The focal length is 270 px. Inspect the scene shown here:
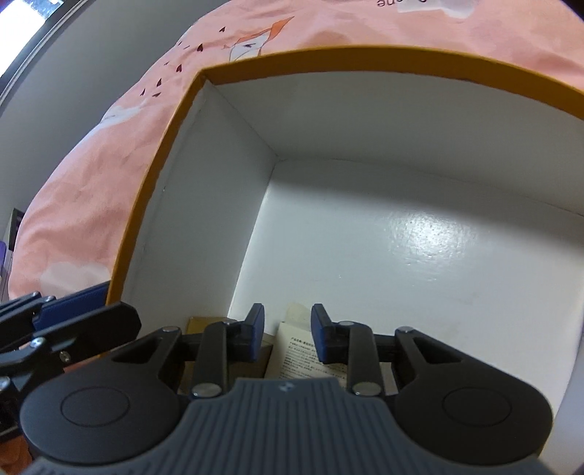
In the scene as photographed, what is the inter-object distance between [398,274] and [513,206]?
10.2cm

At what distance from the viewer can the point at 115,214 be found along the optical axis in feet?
0.722

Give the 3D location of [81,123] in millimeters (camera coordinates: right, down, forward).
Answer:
(-850, -508, 809)

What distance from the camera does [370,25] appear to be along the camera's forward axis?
9.50 inches

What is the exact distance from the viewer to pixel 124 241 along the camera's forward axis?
0.125 meters

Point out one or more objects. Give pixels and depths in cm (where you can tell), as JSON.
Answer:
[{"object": "box floor", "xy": [438, 274], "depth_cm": 16.2}, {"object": "white printed leaflet", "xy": [295, 329], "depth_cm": 16.8}, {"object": "small brown carton", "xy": [199, 323]}]

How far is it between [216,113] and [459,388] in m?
0.183

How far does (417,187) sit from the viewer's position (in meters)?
0.177

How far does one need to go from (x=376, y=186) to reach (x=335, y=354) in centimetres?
13.7

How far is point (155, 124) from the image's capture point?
24.8cm

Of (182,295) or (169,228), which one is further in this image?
(182,295)

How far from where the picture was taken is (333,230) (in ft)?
0.654

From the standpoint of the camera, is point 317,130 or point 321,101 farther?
point 317,130

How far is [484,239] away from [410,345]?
12.6 centimetres

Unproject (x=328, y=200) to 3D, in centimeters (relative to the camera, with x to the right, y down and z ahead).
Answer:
(3.2, -3.5, 20.5)

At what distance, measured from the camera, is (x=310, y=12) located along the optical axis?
0.940ft

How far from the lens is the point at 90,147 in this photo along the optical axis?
0.224 metres

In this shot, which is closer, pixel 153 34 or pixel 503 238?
pixel 503 238
